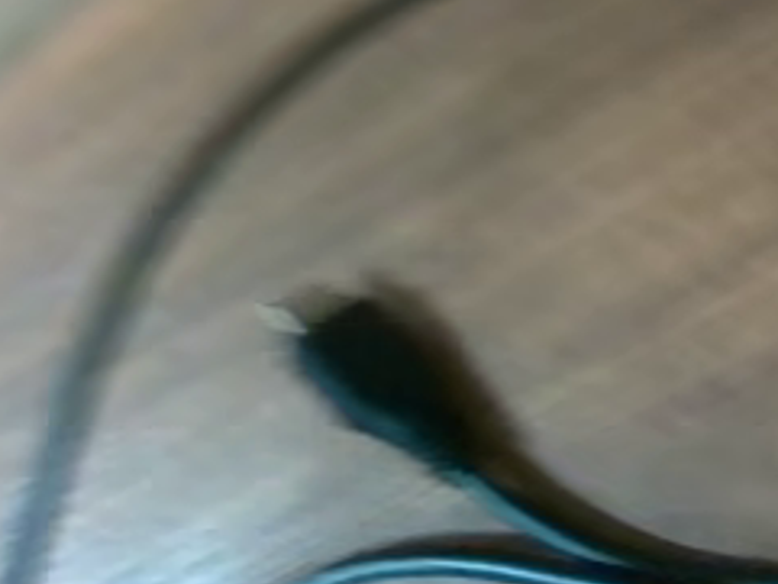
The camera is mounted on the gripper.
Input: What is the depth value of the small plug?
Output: ~0.215 metres
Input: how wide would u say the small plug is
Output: ~0.024 metres
